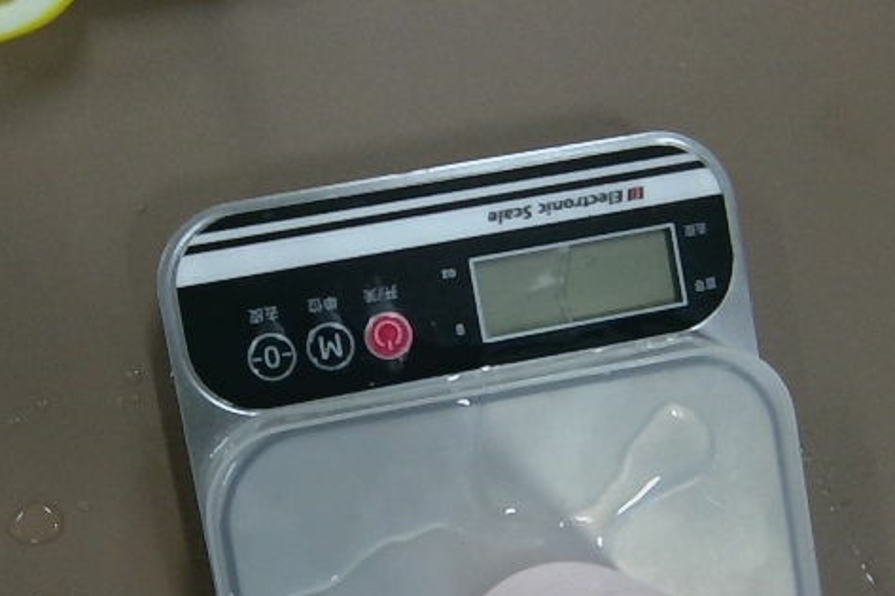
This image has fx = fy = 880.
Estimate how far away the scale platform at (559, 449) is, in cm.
20.9
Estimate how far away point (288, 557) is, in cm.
20.1
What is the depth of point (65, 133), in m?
0.227
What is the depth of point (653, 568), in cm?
21.2
